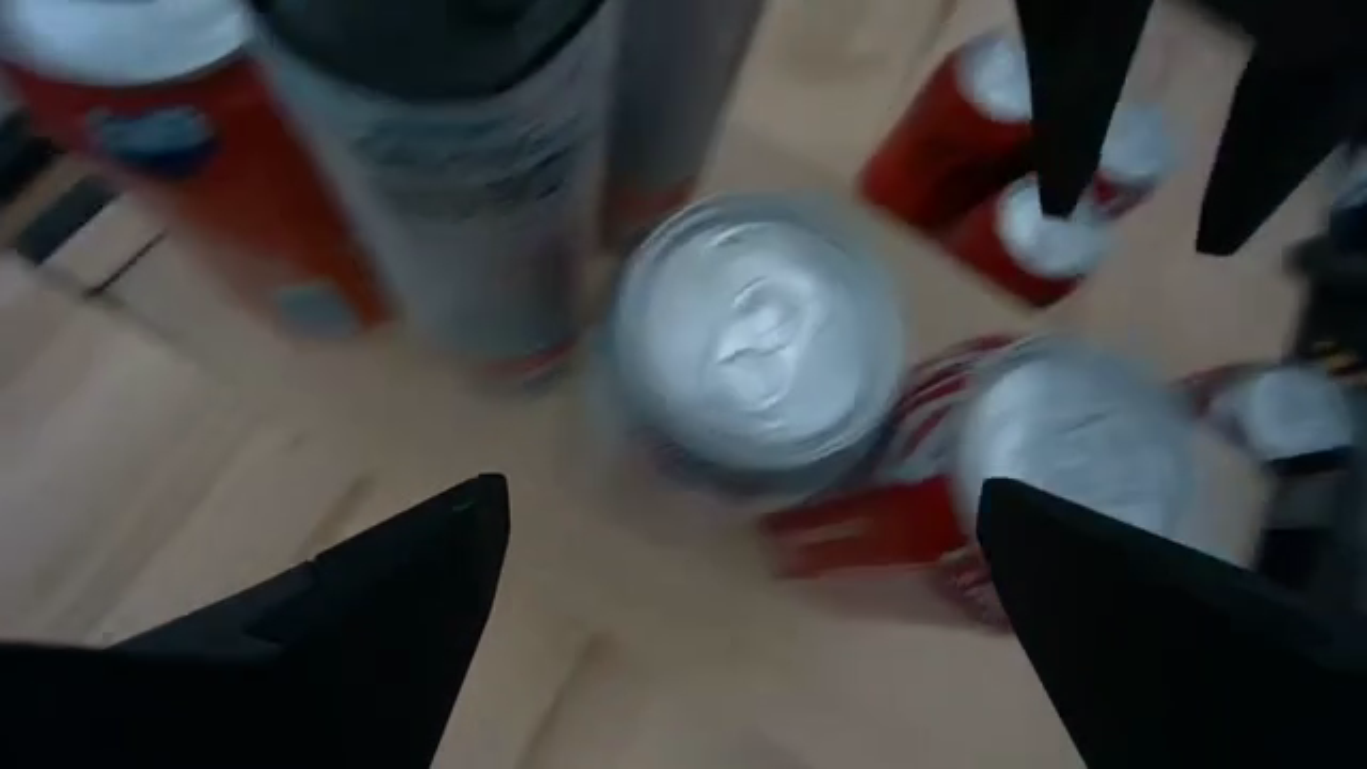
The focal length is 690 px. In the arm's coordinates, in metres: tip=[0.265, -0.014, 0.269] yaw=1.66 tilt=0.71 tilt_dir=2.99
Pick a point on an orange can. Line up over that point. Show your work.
Orange can: pixel (139, 84)
Where the gripper would land: (643, 574)
Gap right in the picture ≈ -0.107 m
Gap up in the picture ≈ 0.074 m
Picture right, in the arm's axes = (cos(yaw), sin(yaw)) = (cos(1.66), sin(1.66)) = (-0.089, 0.996)
Picture up, in the arm's axes = (-sin(yaw), cos(yaw)) = (-0.996, -0.089)
Move = gap right · picture right + gap up · picture up = -0.107 · (-0.089, 0.996) + 0.074 · (-0.996, -0.089) = (-0.064, -0.113) m
Target = tip + move = (0.265, -0.014) + (-0.064, -0.113) = (0.201, -0.127) m
Distance to move = √((-0.064)² + (-0.113)²) = 0.130 m
Lined up already (within 0.02 m)? 0.130 ≥ 0.02, so no
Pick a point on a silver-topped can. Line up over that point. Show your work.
Silver-topped can: pixel (752, 340)
Where the gripper would land: (643, 574)
Gap right in the picture ≈ 0.004 m
Gap up in the picture ≈ 0.033 m
Picture right, in the arm's axes = (cos(yaw), sin(yaw)) = (cos(1.66), sin(1.66)) = (-0.089, 0.996)
Picture up, in the arm's axes = (-sin(yaw), cos(yaw)) = (-0.996, -0.089)
Move = gap right · picture right + gap up · picture up = 0.004 · (-0.089, 0.996) + 0.033 · (-0.996, -0.089) = (-0.033, 0.001) m
Target = tip + move = (0.265, -0.014) + (-0.033, 0.001) = (0.232, -0.013) m
Distance to move = √((-0.033)² + 0.001²) = 0.033 m
Lined up already (within 0.02 m)? 0.033 ≥ 0.02, so no
